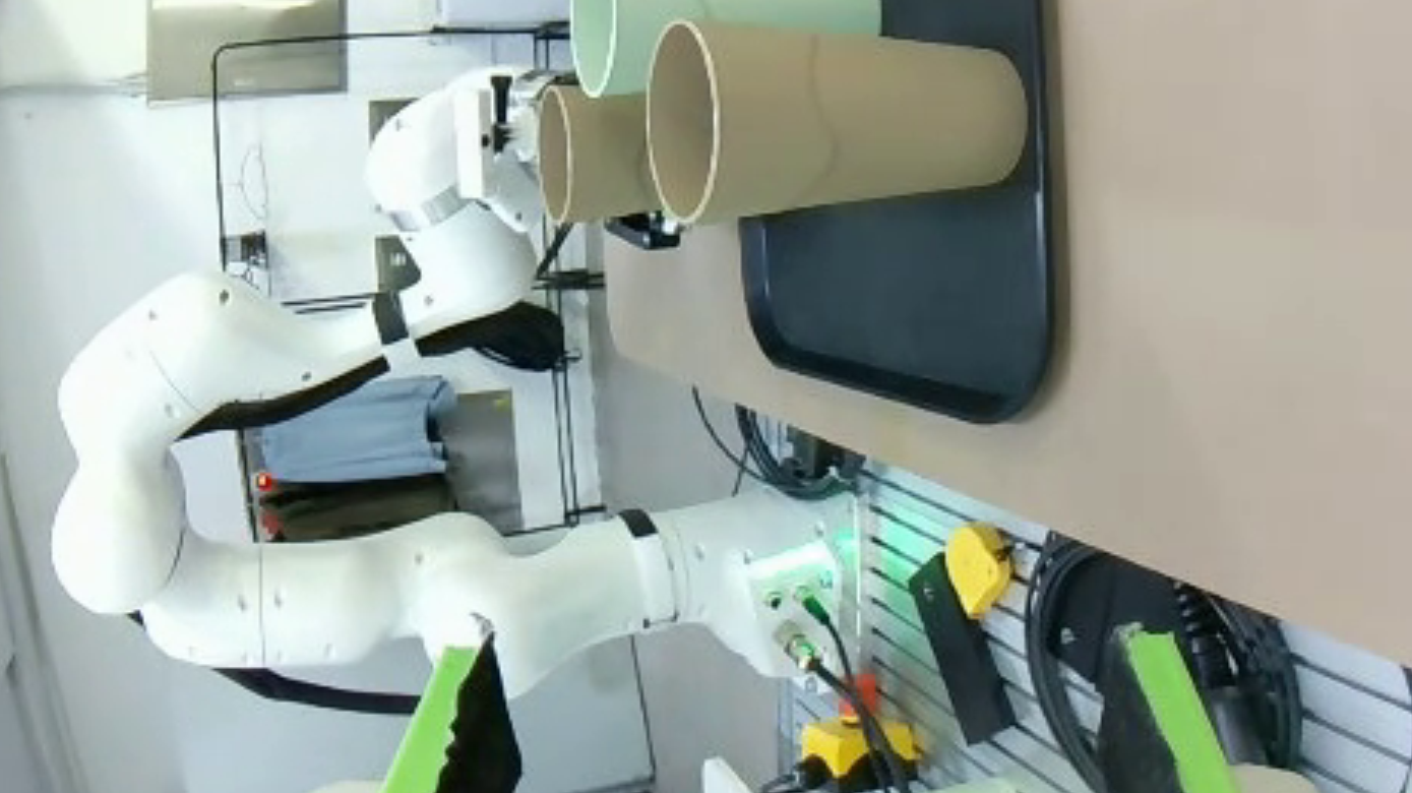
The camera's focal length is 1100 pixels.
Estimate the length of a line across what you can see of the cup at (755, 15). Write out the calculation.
True span ≈ 17.3 cm
Edge pixels: (571, 15), (879, 15)
Span in pixels = 879 − 571 = 308 px
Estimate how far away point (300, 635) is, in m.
0.875
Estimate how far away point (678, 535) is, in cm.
100.4
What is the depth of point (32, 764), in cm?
373.5
